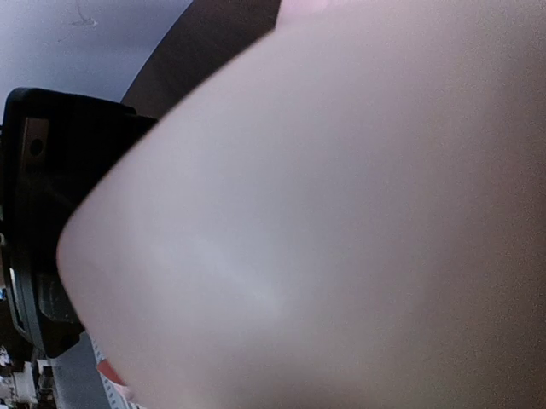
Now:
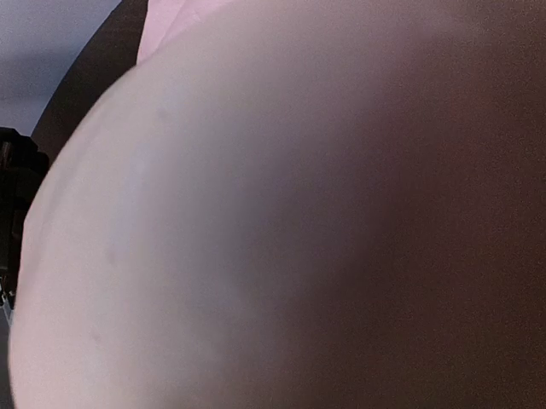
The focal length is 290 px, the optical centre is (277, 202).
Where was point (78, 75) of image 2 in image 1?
[185, 28]
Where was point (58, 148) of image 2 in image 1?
[157, 105]
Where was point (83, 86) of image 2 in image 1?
[191, 40]
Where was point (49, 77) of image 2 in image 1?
[152, 28]
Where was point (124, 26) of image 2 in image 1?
out of view
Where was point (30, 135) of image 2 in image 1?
[128, 86]
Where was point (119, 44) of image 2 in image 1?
out of view
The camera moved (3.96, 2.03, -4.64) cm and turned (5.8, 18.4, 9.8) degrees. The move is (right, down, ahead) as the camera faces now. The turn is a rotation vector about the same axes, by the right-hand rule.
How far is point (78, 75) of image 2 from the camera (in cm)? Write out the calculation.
In image 1: (185, 28)
Lens distortion: too large to triangulate
Depth by eye ≈ 39.2 cm
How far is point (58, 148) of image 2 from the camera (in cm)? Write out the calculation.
In image 1: (157, 105)
Lens distortion: too large to triangulate
Depth by eye ≈ 34.9 cm
